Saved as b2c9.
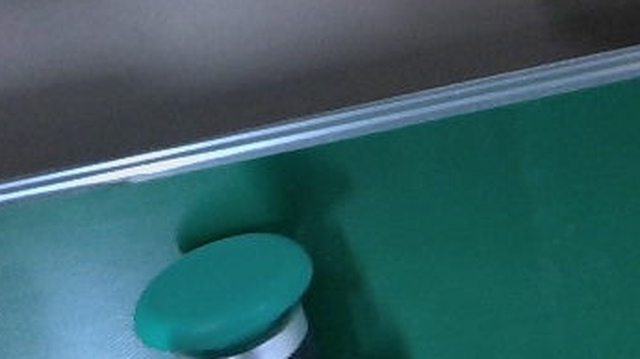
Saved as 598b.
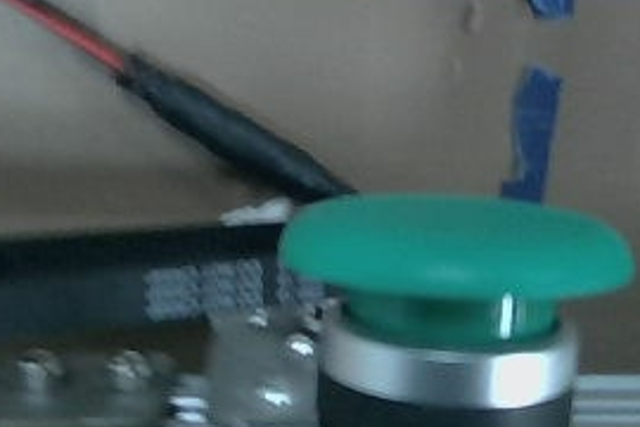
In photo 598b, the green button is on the right.
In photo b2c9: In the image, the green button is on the left.
